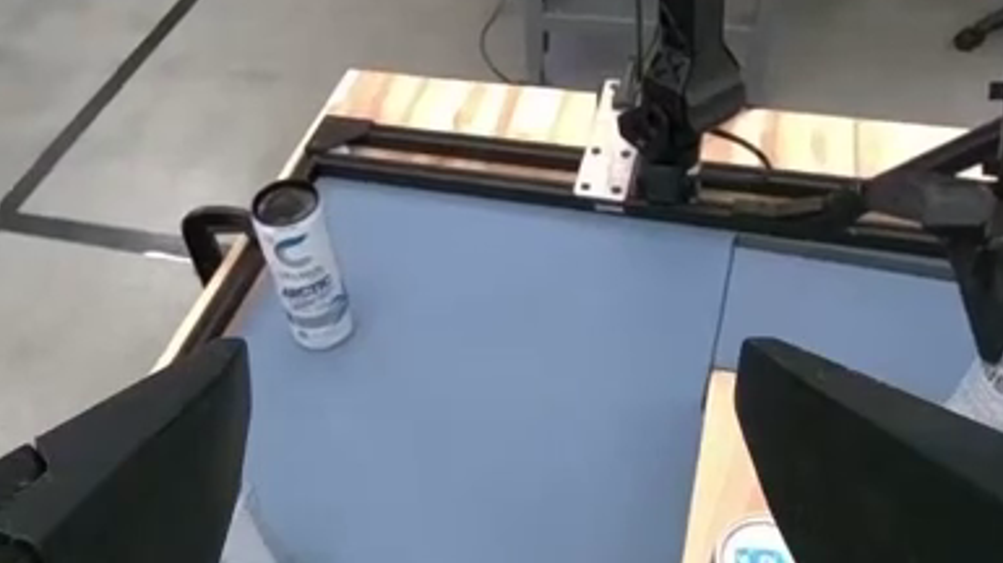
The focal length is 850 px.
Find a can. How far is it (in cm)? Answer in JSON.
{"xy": [290, 225], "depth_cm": 64.4}
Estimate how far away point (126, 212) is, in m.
2.19
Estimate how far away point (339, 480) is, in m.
0.66
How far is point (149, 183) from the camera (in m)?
2.27
